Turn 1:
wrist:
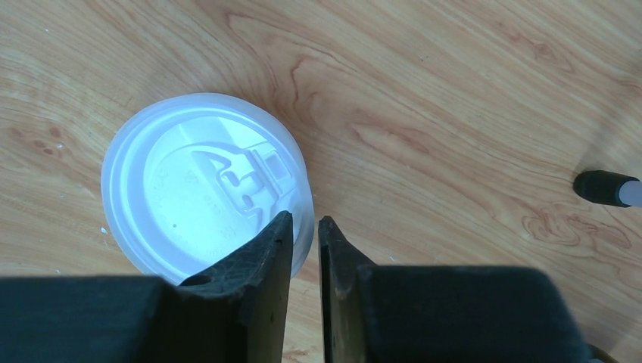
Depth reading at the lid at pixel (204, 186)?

Roughly 0.151 m.

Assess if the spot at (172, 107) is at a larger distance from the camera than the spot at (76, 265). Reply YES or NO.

NO

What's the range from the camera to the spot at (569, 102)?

I'd say 0.185 m.

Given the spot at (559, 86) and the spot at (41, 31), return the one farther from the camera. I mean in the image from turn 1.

The spot at (559, 86) is more distant.

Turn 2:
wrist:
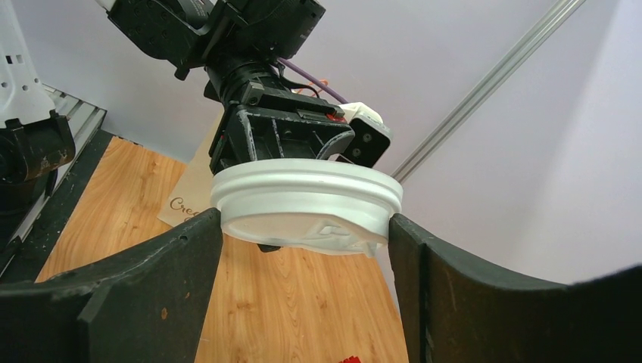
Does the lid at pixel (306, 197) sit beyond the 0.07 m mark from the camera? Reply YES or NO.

YES

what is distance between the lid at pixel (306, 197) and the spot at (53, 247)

I'd say 0.482 m.

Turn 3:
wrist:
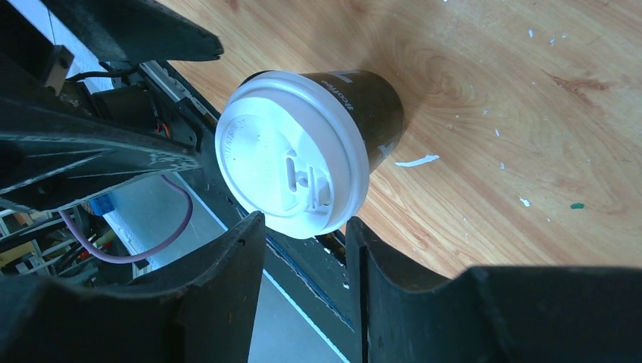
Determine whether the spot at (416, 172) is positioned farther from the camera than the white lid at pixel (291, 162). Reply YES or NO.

YES

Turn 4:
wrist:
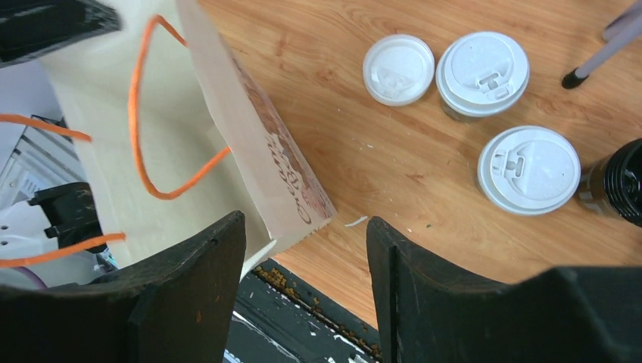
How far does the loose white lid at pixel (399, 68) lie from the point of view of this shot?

Around 0.430 m.

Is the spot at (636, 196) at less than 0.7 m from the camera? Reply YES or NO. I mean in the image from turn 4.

YES

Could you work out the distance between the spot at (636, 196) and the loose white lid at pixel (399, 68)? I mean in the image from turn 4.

0.278 m or so.

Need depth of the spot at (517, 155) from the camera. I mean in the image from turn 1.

I'd estimate 0.192 m.

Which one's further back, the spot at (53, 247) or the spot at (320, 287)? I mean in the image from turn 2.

The spot at (320, 287) is more distant.

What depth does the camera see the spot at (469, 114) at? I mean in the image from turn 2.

About 0.845 m.

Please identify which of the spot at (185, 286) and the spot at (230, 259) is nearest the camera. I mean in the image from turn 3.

It's the spot at (185, 286).

